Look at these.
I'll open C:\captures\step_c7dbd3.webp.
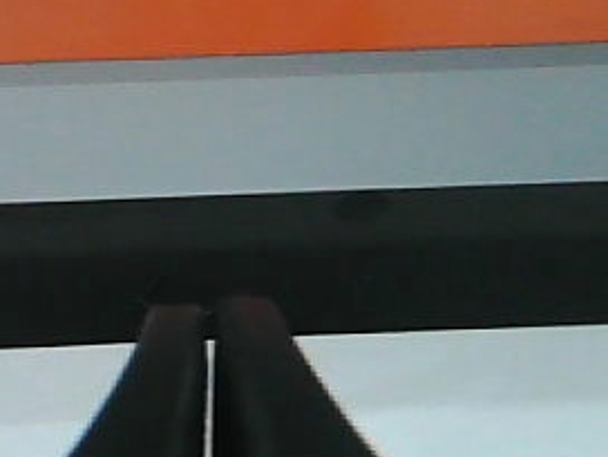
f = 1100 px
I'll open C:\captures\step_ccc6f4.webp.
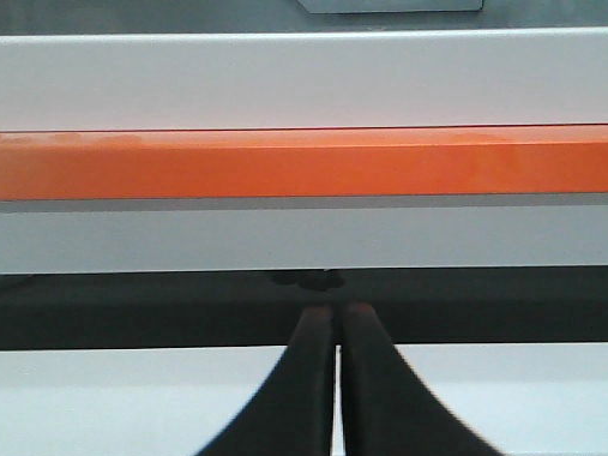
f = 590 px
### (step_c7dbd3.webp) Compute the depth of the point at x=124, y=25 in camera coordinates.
8.1 in

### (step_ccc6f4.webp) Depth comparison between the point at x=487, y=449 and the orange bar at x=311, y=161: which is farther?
The orange bar at x=311, y=161

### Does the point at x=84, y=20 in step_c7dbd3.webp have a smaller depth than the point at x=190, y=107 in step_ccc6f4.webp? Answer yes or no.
Yes

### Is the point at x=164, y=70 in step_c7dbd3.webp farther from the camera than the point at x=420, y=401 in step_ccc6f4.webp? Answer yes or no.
Yes

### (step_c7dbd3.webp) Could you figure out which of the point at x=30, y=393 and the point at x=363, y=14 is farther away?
The point at x=30, y=393

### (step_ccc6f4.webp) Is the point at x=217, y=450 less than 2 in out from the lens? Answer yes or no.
No

